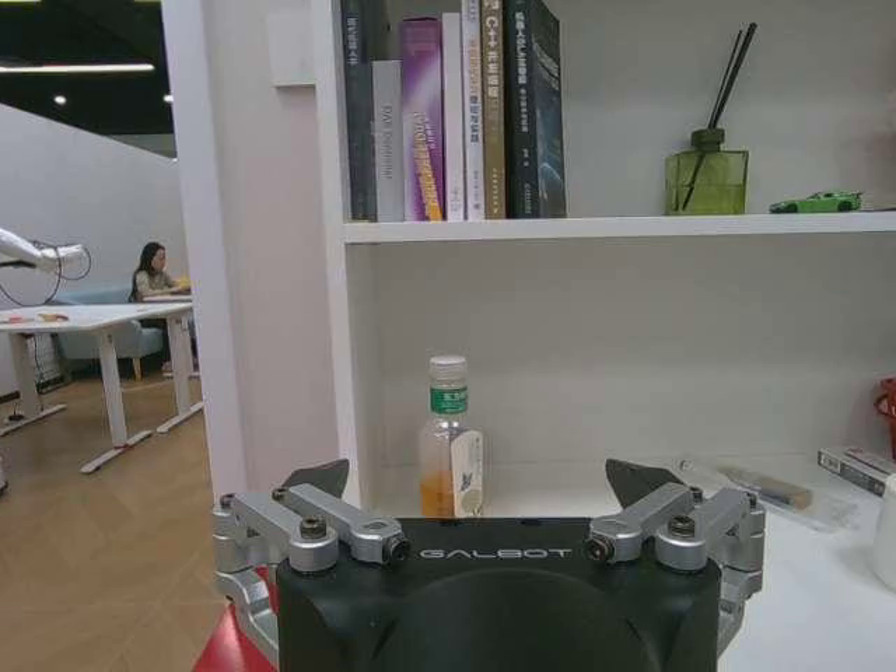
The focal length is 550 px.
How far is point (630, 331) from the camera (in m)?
0.79
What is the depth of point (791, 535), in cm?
60.1
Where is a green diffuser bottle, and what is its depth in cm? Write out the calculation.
Pixel: (704, 175)
Edge pixels: (665, 171), (746, 171)
Size in pixels = 746 − 665 = 81 px
Actual size ≈ 10.0 cm
Distance from the camera = focal length × actual size / size in pixels = 550 × 10.0 / 81 = 67.9 cm
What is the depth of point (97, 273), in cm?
391.1
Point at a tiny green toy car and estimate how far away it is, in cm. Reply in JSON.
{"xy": [826, 202], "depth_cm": 54.5}
